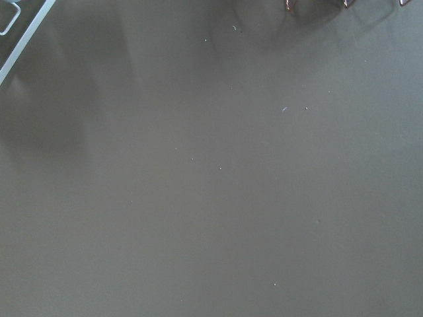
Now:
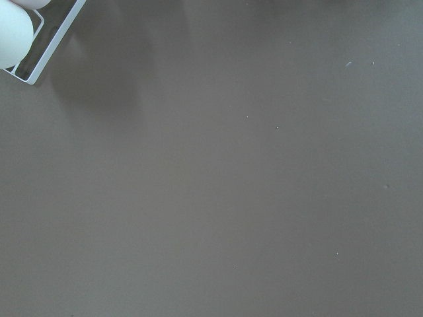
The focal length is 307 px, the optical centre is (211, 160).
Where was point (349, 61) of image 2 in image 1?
[286, 106]
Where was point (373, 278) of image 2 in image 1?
[307, 305]
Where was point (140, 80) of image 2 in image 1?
[86, 123]
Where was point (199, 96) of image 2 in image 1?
[145, 139]
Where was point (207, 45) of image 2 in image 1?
[152, 89]
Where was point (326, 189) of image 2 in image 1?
[265, 225]
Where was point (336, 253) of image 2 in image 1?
[274, 284]
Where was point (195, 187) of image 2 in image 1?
[142, 227]
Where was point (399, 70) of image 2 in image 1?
[329, 115]
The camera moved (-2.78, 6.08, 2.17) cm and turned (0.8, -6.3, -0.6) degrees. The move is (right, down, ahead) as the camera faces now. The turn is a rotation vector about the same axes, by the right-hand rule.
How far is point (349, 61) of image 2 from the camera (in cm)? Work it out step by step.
In image 1: (286, 106)
Lens distortion: small
Without the rotation = (286, 106) rotated by (-0.8, 6.3, 0.6) degrees = (323, 110)
Disparity in y = 110 - 61 = 49 px
Pixels from centre = 110 - 160 = -50 px
Depth = (focal length * move down - pixels from centre * move ahead) / disparity = (307 * 6.08 - (-50) * 2.17) / 49 = (1866.56 - (-108.5)) / 49 = 1975.06 / 49 = 40.3 cm
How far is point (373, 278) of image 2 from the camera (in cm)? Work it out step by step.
In image 1: (307, 305)
Lens distortion: small
Without the rotation = (307, 305) rotated by (-0.8, 6.3, 0.6) degrees = (345, 318)
Disparity in y = 318 - 278 = 40 px
Pixels from centre = 318 - 160 = 158 px
Depth = (focal length * move down - pixels from centre * move ahead) / disparity = (307 * 6.08 - 158 * 2.17) / 40 = (1866.56 - 342.86) / 40 = 1523.7 / 40 = 38.1 cm
